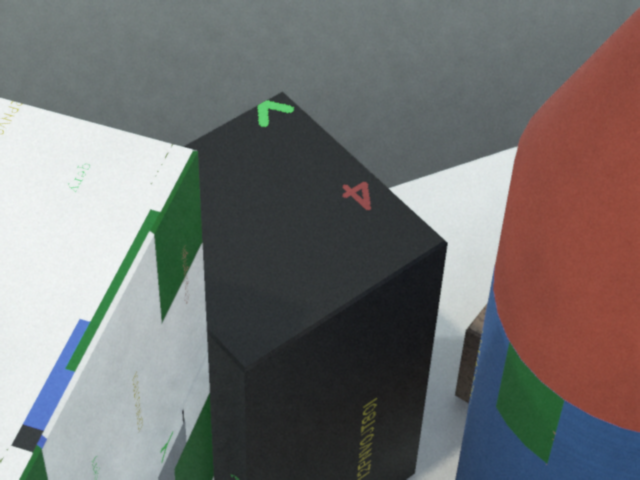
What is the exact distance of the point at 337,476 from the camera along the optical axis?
0.453m

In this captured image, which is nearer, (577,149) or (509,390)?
(577,149)

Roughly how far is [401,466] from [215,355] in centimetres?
11.5

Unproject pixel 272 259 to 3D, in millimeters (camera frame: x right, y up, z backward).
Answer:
(-12, -5, -397)

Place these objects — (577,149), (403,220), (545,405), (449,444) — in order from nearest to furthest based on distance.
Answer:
(577,149)
(545,405)
(403,220)
(449,444)

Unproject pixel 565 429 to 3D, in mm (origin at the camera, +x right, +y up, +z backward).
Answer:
(53, -41, -339)

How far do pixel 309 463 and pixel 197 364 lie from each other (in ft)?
0.267

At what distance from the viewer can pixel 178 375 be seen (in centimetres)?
35.0

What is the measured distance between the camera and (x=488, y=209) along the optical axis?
564 mm

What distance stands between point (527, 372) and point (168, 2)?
0.586 m

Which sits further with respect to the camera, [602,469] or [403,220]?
[403,220]

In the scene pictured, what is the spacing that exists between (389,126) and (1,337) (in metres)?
0.783

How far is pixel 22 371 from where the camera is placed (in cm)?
28.0

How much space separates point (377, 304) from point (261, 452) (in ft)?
0.166

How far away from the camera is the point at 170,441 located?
359 millimetres

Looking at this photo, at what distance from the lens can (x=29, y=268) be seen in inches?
11.62

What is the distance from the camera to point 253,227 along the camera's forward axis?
40.4 cm

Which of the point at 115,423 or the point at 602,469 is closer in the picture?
the point at 115,423

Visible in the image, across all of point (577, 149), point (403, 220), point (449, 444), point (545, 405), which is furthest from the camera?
point (449, 444)

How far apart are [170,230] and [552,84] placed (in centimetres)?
81.6

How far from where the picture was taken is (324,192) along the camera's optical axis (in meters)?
0.412

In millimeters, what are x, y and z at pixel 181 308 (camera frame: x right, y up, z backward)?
(-30, -15, -337)

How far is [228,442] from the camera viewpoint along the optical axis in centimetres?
41.1
